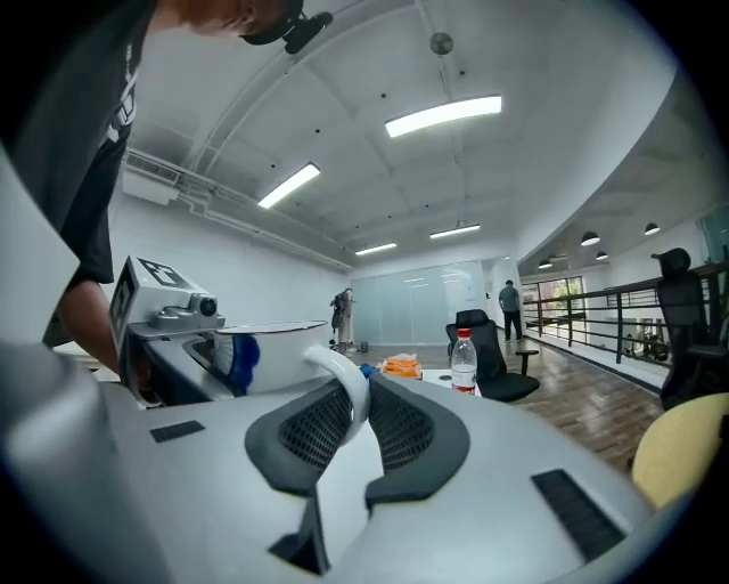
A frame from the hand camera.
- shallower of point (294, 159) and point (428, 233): point (294, 159)
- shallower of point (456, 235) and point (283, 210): point (283, 210)
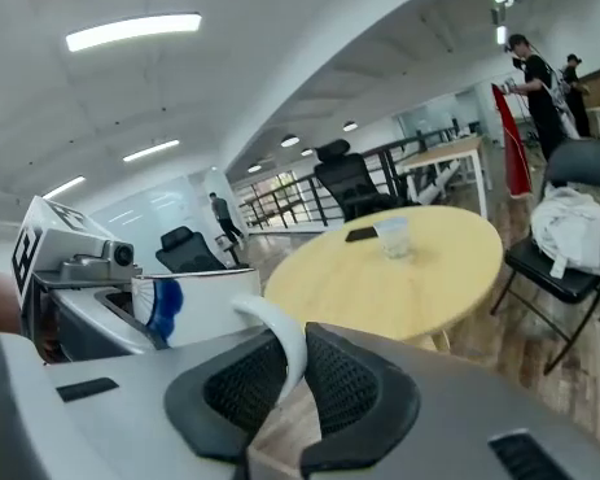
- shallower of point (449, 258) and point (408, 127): point (449, 258)
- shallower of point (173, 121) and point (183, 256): point (183, 256)
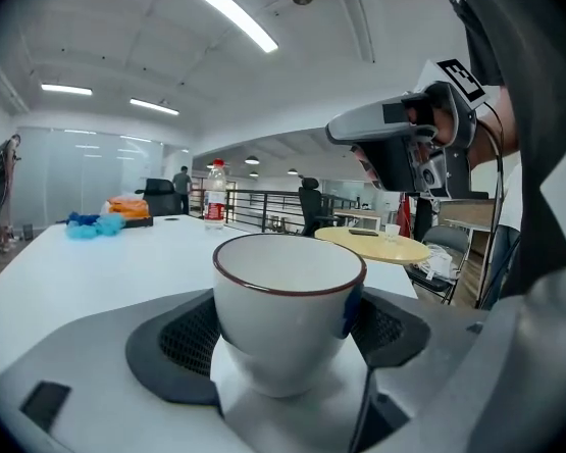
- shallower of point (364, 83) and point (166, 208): point (166, 208)
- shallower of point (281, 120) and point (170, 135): point (281, 120)
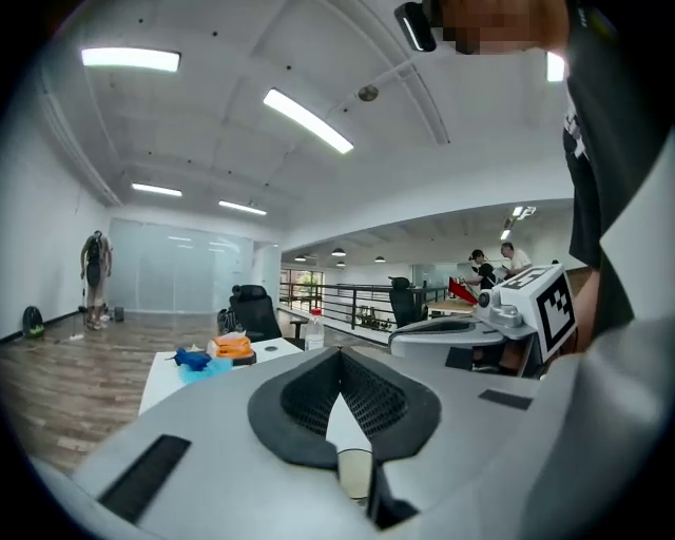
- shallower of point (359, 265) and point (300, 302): point (300, 302)
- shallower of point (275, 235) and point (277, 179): point (277, 179)
